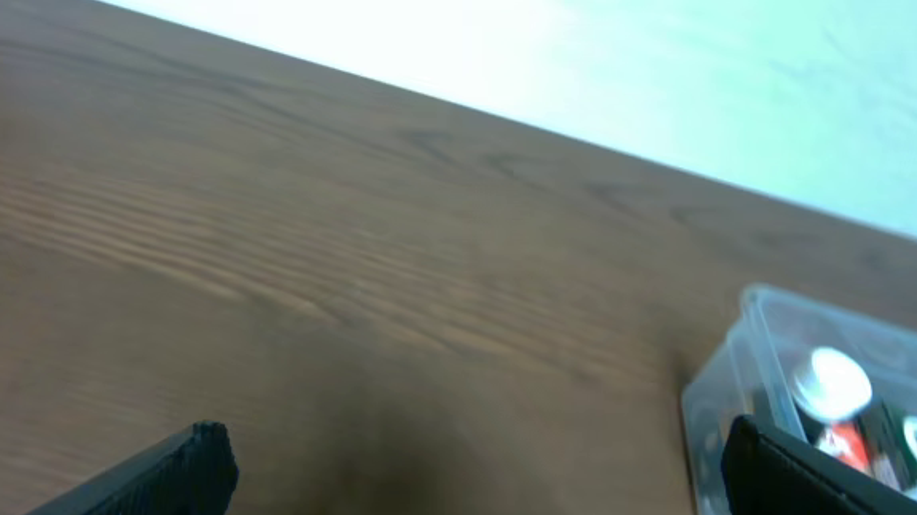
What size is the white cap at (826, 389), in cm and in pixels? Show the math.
Physical size ≈ 3.4 cm
Endpoints: (804, 412), (854, 362)
Apparent size = sqrt((854 - 804)^2 + (412 - 362)^2) = 71 px
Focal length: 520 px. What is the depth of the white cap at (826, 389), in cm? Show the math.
Depth = focal length * physical size / apparent size = 520 * 3.4 / 71 = 24.9 cm
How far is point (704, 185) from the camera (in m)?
0.61
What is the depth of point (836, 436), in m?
0.32
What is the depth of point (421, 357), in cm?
33.5
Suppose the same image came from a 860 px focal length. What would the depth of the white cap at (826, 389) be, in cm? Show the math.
Depth = focal length * physical size / apparent size = 860 * 3.4 / 71 = 41.2 cm
